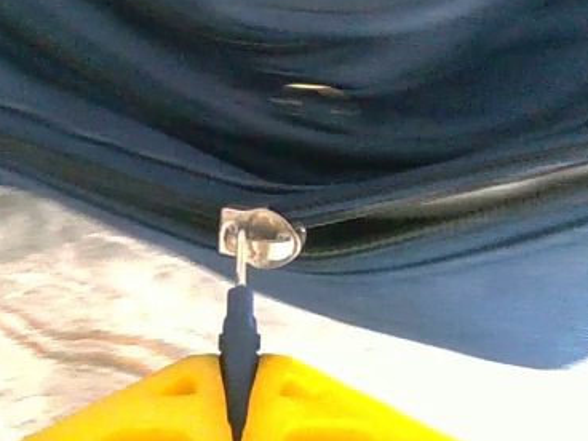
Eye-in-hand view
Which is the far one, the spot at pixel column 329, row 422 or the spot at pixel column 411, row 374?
The spot at pixel column 411, row 374
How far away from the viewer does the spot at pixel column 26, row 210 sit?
196 millimetres
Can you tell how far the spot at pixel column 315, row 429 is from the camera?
74 millimetres
